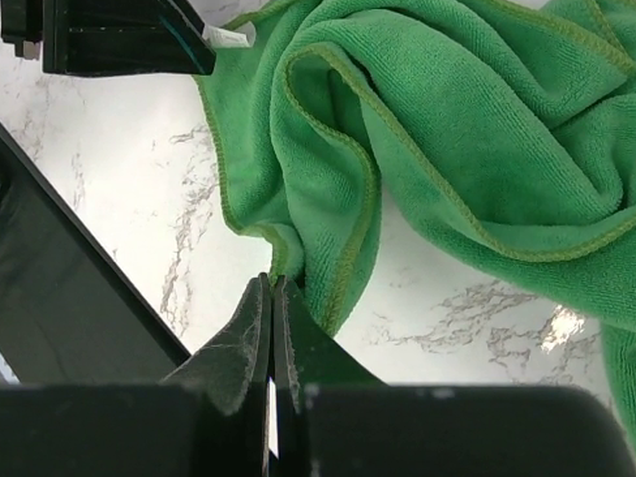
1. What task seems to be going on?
Handling or folding a towel
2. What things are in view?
A green towel with a small white tag, a marble-patterned surface, black gripper parts and a dark flat object at the left are in view.
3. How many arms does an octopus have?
An octopus has eight arms.
4. What's the distance from my viewpoint to the surface at (536,273)? Use a full sentence.
The photo places the surface at (536,273) at a depth of 8.1 inches.
5. Tell me if the bright green towel at (452,130) is beyond 6 inches from the camera. True or false?
true
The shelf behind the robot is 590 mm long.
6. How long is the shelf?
The shelf is 590 mm long.
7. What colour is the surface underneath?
The surface is white with grey marble-like veins.
